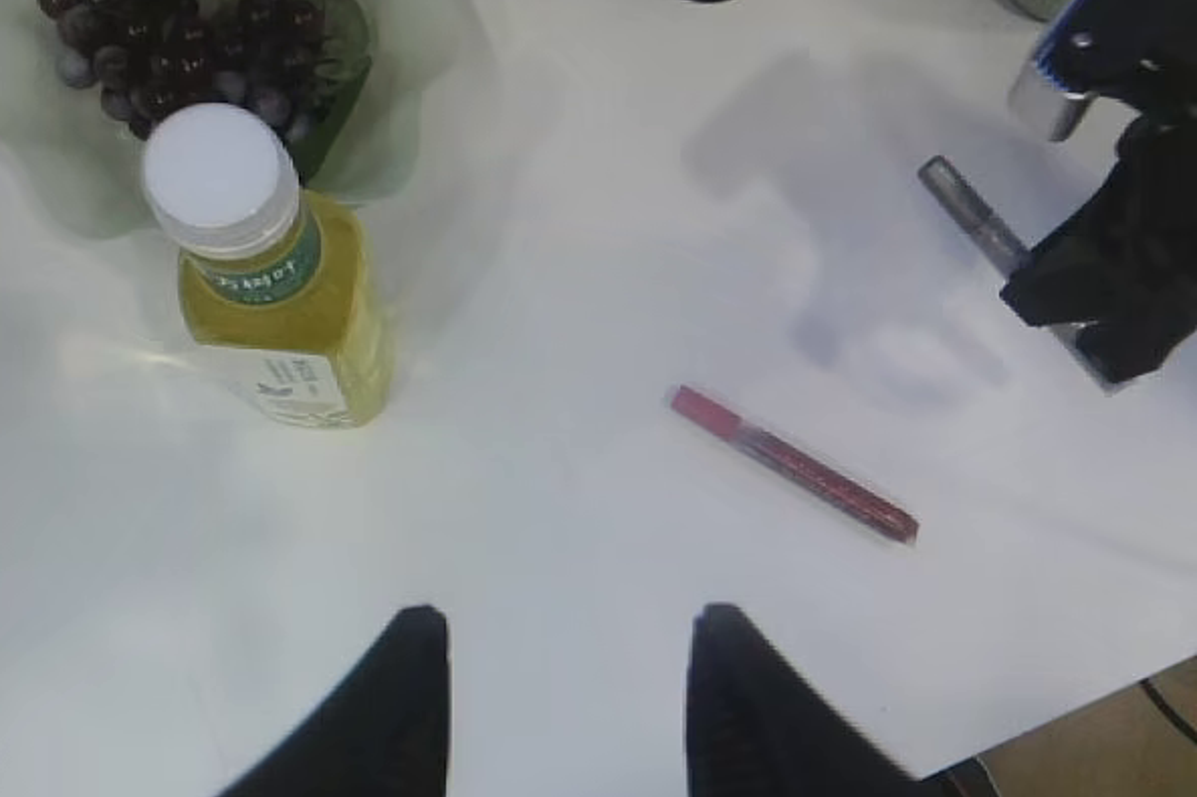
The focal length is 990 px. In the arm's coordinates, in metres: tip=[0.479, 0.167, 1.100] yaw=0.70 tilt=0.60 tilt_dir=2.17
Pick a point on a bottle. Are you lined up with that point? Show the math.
Bottle: at (275, 283)
Spot straight below the gripper: (507, 649)
Offset right in the image ≈ -0.079 m
Offset up in the image ≈ 0.114 m
Image right, in the arm's axes = (cos(yaw), sin(yaw)) = (cos(0.70), sin(0.70)) = (0.765, 0.644)
Image up, in the arm's axes = (-sin(yaw), cos(yaw)) = (-0.644, 0.765)
Move = offset right × image right + offset up × image up = -0.079 × (0.765, 0.644) + 0.114 × (-0.644, 0.765) = (-0.134, 0.036) m
Goal = tip + move = (0.479, 0.167) + (-0.134, 0.036) = (0.345, 0.203) m
Length of the move = √((-0.134)² + 0.036²) = 0.139 m
Lined up (within 0.02 m)? 0.139 ≥ 0.02, so no
